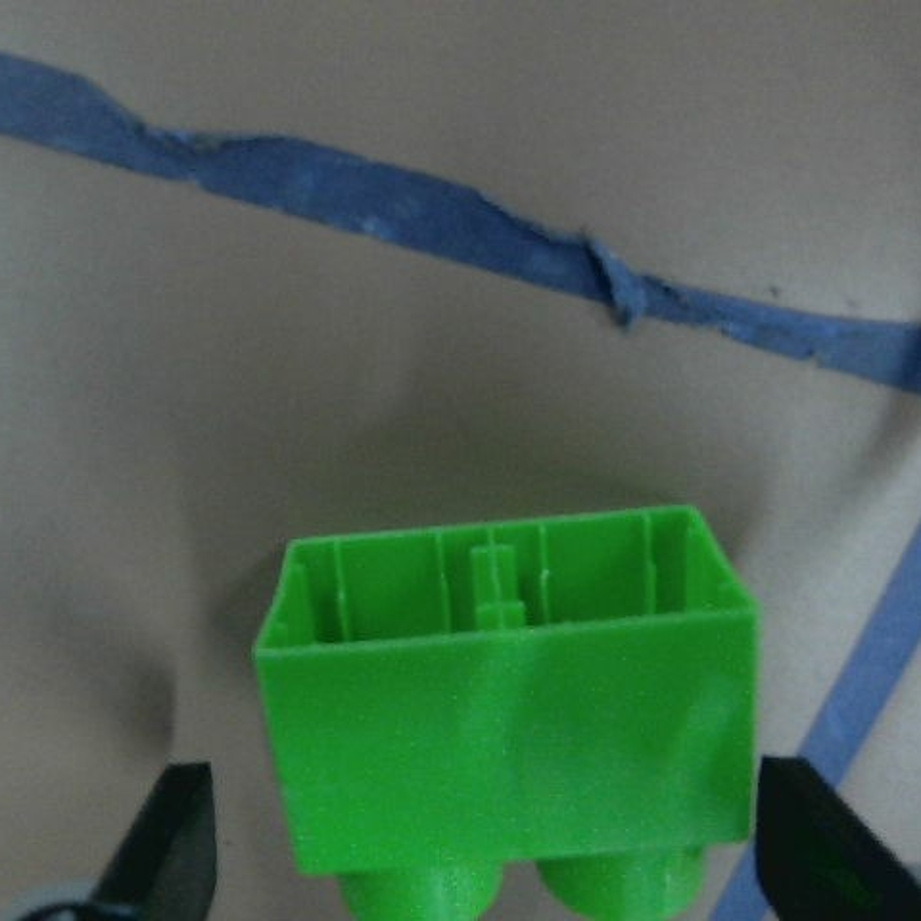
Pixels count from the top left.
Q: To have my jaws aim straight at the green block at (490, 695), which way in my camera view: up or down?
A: up
